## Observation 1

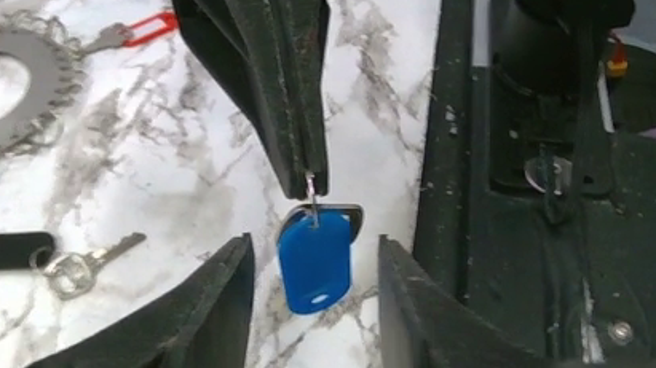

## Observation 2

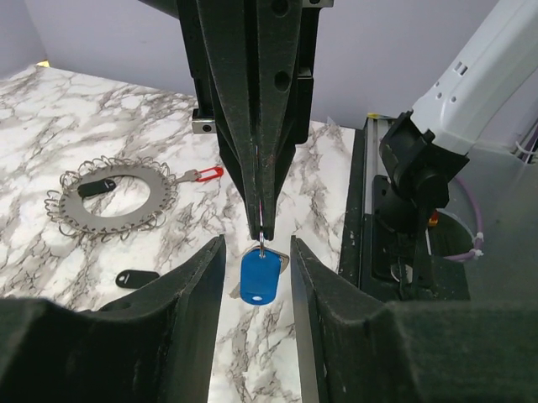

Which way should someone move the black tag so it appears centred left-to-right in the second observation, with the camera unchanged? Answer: Right.
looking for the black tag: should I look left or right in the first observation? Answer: Left.
